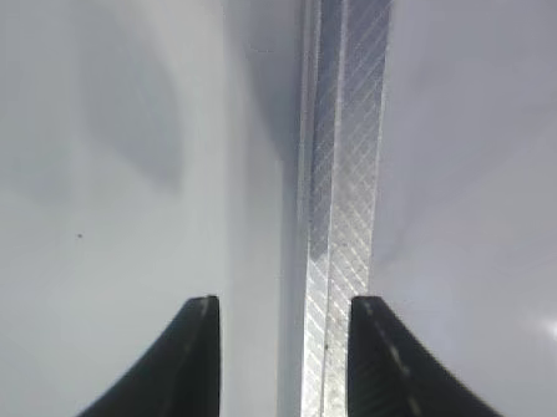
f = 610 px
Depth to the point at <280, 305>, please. about 16.5 cm
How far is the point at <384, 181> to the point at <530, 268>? about 5.3 cm
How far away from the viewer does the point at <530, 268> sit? about 17.2 cm
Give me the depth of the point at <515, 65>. about 14.5 cm
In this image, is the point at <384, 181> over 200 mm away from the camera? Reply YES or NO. NO
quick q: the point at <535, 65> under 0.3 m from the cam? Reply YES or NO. YES
